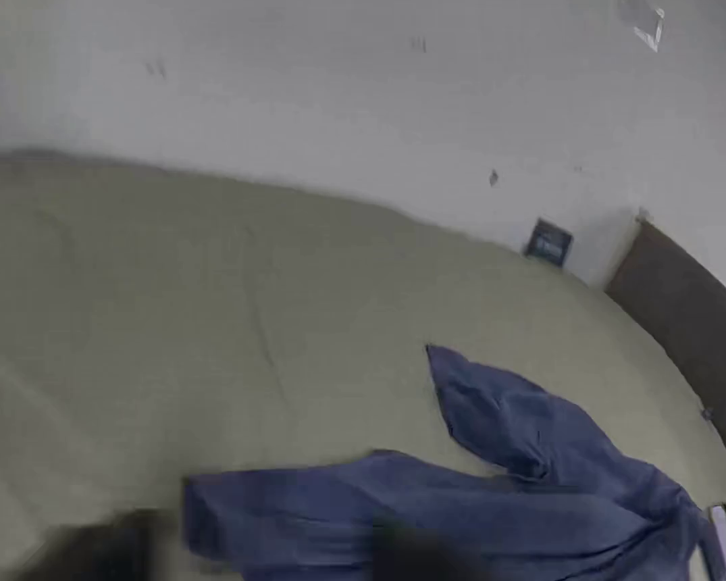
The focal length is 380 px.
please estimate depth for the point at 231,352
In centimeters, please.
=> That's 36.8 cm.
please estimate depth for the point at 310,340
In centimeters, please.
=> That's 43.2 cm.
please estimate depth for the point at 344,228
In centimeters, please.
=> That's 79.0 cm.
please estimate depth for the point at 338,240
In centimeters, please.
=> That's 72.2 cm.
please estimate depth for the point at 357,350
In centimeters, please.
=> That's 44.6 cm.
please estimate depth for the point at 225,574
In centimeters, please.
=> That's 19.3 cm.
